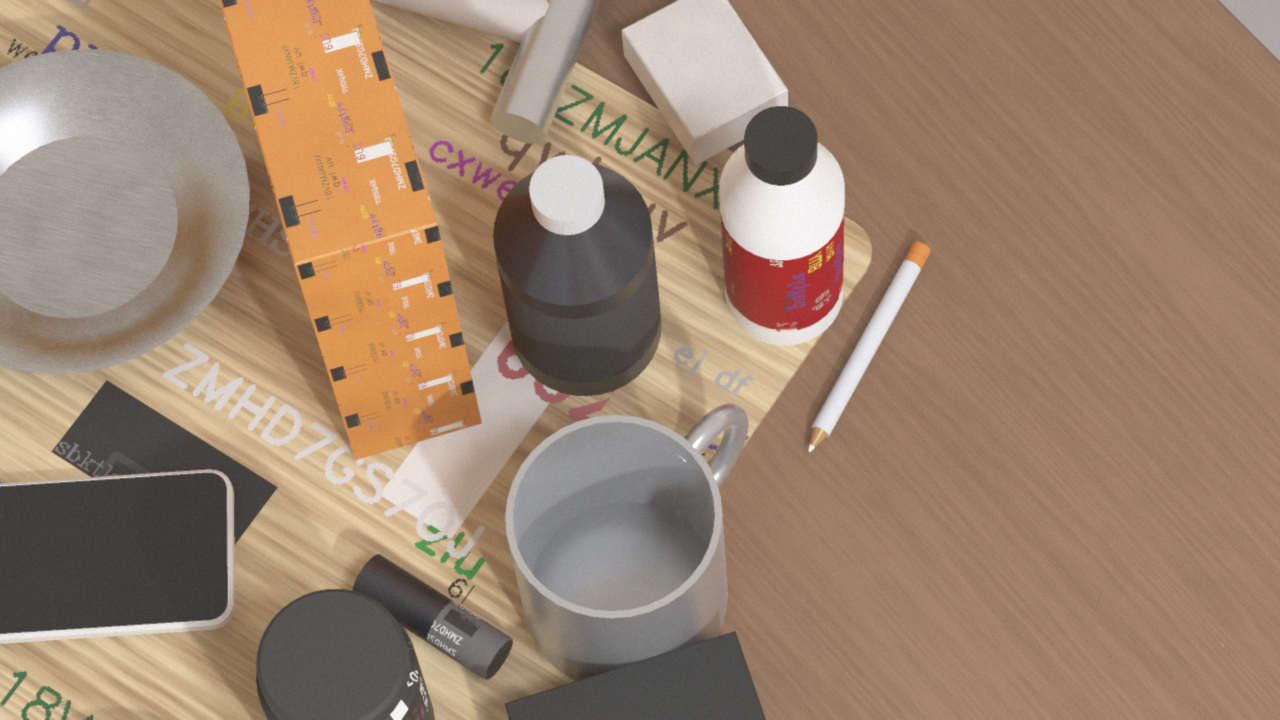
(1) Tell me the distance from the camera to the battery at <435, 617>. (in meters) Number only.
Solution: 1.54
(2) How far from the camera would you say the box at <702, 73> is? (in meters) Number only.
Solution: 1.63
(3) So how far away from us is the pen at <869, 343> in this picture? (in meters) Number only.
Solution: 1.60
(4) checking depth order, the spot at <361, 195> or the spot at <858, 127> nearer the camera?
Solution: spot at <361, 195>
